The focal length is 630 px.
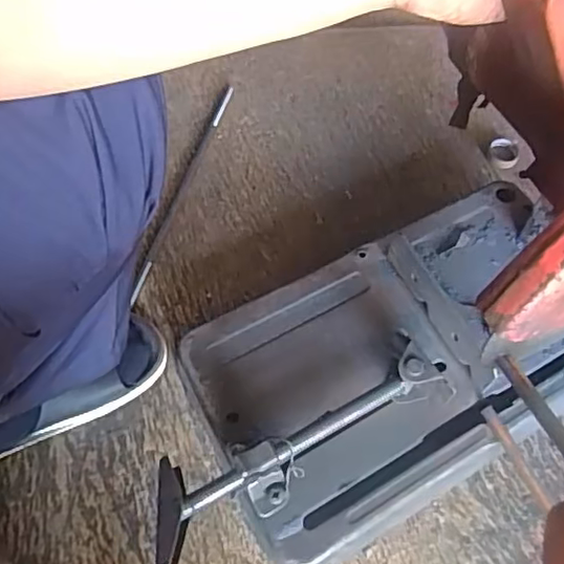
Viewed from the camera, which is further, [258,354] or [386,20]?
[386,20]

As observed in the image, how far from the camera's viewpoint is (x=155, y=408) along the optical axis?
692 mm

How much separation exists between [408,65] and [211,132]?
1.004 ft

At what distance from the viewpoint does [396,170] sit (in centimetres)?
81.4

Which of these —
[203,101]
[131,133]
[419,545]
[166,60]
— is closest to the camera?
[166,60]

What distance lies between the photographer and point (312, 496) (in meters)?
0.579

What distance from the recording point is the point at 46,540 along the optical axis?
640 millimetres

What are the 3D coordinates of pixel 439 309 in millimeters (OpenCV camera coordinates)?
(163, 28, 634)

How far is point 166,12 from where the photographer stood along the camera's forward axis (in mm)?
272

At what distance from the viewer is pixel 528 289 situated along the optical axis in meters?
0.270

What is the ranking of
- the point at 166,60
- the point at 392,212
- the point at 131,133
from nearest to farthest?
the point at 166,60 < the point at 131,133 < the point at 392,212

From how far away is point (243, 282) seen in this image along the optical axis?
75.0 cm

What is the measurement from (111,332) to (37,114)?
29.4 centimetres

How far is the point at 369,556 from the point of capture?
2.030 ft

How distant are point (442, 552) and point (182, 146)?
57.3cm

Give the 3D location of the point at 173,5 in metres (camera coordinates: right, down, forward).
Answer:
(-0.046, -0.119, 0.269)

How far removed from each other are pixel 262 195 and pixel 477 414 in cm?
37.8

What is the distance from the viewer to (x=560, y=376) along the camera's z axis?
62.4 centimetres

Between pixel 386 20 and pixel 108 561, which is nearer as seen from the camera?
pixel 108 561

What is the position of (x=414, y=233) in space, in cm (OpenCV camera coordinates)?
(15.1, -5.6, 69.9)

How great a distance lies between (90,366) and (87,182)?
289 millimetres

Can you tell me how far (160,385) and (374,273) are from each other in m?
0.262

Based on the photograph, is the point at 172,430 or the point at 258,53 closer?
the point at 172,430
